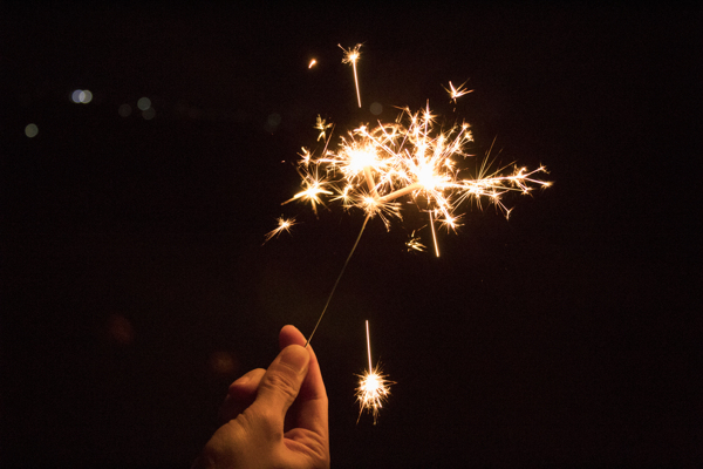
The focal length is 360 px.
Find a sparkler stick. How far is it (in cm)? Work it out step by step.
Position in the image: (338, 279)
Edges: (306, 347), (369, 215)
Span in pixels = sqrt((369 - 306)^2 + (347 - 215)^2) = 146 px
True span ≈ 11.0 cm
Distance = focal length * true span / span in pixels = 360 * 11.0 / 146 = 27.1 cm
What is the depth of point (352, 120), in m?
0.267
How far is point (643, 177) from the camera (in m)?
0.272
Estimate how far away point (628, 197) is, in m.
0.271
